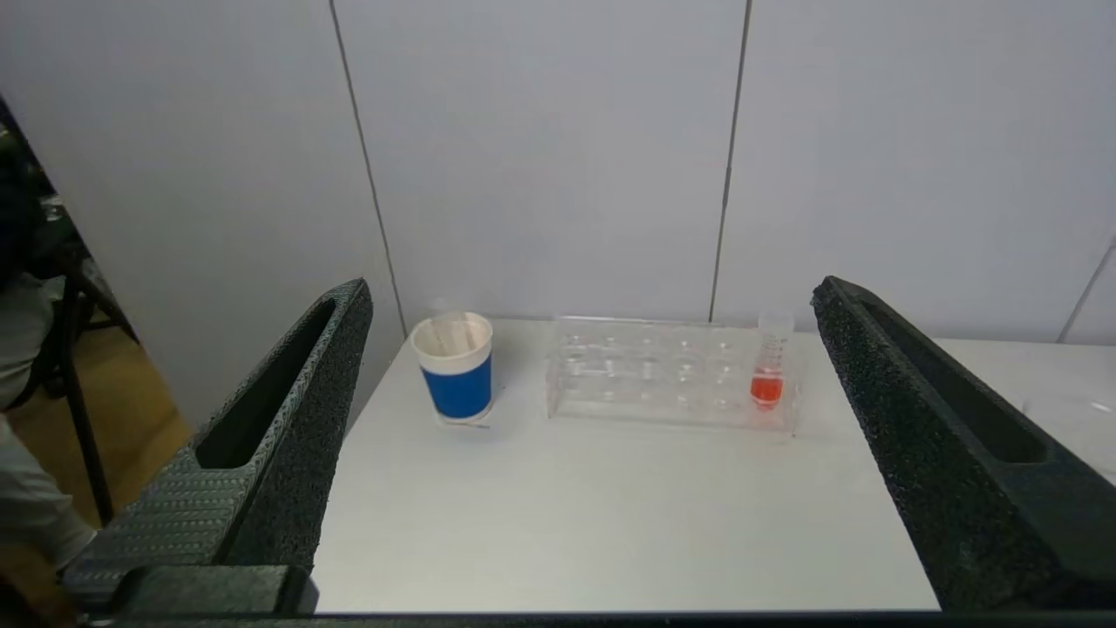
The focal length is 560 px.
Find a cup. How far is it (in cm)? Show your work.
Position in the image: (451, 337)
Edge pixels: (451, 314), (451, 422)
Apparent size = 422 − 314 = 108 px
Actual size ≈ 10.9 cm
Distance = focal length × actual size / apparent size = 560 × 10.9 / 108 = 56.5 cm
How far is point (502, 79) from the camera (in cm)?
57.0
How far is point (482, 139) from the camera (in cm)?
60.7
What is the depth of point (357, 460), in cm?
54.4
